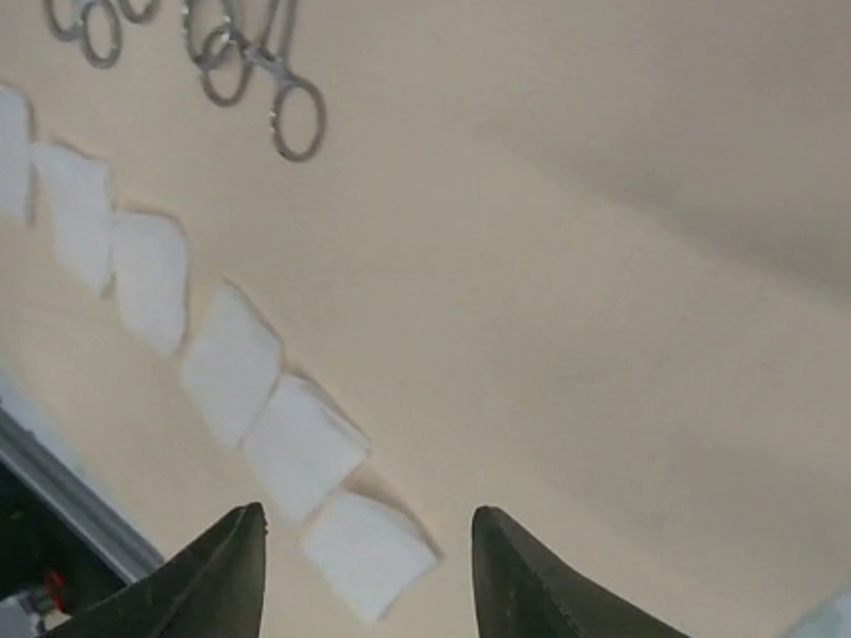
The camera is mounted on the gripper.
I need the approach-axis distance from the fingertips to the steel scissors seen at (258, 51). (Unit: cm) about 20.1 centimetres
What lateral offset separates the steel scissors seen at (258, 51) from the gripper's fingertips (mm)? left by 40 millimetres
